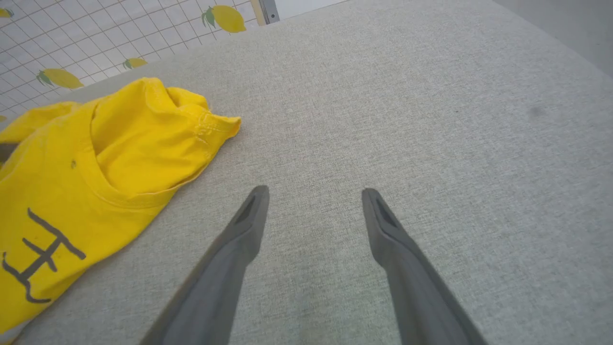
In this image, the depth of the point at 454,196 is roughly 151 millimetres.
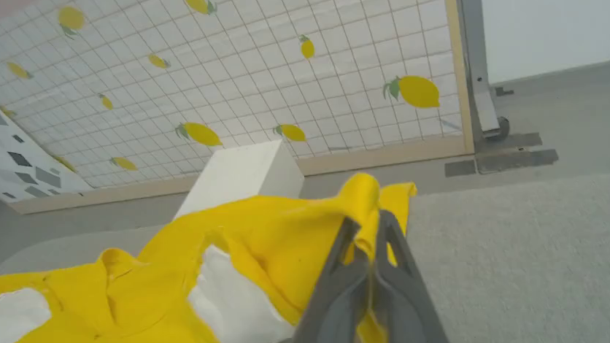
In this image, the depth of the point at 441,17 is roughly 649 millimetres.
